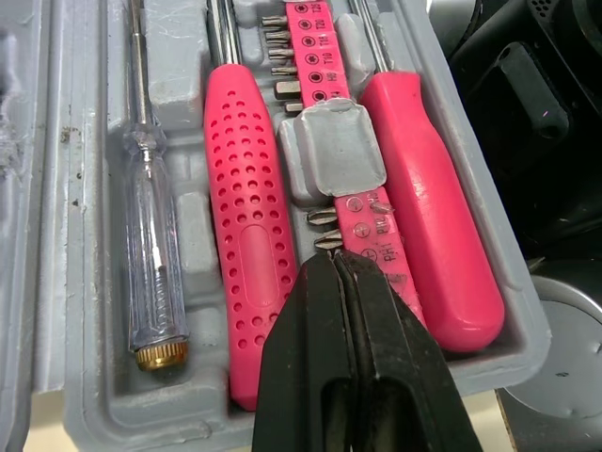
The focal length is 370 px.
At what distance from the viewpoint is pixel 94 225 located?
96mm

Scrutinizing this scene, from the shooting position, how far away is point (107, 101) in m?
0.111

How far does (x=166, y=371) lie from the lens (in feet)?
0.318

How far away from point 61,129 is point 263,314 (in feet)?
0.253

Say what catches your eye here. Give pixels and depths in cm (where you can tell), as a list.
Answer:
- clear-handled screwdriver (151,245)
- pink bit holder (320,64): 12.5 cm

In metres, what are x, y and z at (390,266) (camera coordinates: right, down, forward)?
(0.025, 0.011, 0.103)

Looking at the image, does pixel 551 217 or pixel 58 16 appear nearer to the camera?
pixel 58 16

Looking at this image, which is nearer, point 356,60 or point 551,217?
point 356,60

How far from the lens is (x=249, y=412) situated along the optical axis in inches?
3.55

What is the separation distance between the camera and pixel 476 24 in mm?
244

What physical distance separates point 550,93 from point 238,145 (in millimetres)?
169

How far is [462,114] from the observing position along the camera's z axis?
12.0 cm

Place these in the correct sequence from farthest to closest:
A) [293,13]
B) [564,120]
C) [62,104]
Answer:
[564,120], [293,13], [62,104]

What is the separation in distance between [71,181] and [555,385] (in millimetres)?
220

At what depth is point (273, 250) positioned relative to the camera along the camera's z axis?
10.2 cm

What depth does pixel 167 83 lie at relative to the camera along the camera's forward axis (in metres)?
0.115

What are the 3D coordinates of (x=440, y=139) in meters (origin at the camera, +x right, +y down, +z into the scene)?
(0.042, -0.026, 0.112)
